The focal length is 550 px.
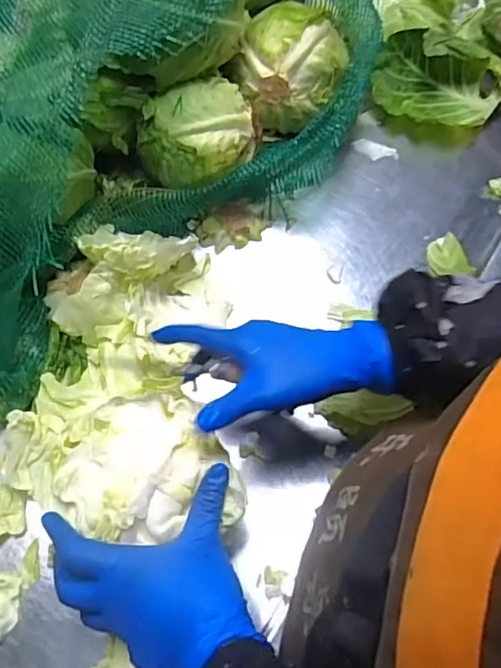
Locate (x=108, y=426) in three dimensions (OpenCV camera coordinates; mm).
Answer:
(-106, 65, 408)

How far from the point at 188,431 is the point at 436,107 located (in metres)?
0.544

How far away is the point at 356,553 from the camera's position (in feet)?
1.132

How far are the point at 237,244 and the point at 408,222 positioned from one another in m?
0.194

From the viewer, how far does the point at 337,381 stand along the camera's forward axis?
0.397m

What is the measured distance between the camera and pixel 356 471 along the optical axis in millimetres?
411

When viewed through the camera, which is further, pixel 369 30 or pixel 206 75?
pixel 369 30

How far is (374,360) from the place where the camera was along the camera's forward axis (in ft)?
1.295

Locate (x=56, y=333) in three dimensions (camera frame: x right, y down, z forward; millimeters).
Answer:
(-195, -4, 532)

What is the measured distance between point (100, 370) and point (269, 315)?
0.184m

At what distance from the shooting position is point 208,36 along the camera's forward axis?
0.474 meters

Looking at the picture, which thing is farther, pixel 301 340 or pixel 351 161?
pixel 351 161

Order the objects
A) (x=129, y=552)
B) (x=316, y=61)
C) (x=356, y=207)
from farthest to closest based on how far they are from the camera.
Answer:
(x=356, y=207) → (x=316, y=61) → (x=129, y=552)

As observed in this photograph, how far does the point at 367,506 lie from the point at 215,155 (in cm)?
33.8

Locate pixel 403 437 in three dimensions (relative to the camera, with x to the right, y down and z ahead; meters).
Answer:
(0.100, 0.064, 0.405)

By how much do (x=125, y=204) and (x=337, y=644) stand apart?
416 mm

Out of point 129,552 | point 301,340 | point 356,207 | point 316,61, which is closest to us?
point 129,552

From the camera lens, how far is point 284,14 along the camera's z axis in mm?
554

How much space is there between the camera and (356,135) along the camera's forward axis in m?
0.673

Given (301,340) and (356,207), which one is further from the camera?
(356,207)

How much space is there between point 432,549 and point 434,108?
615 mm

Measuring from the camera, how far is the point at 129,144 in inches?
22.97

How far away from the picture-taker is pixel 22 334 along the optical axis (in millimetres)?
531
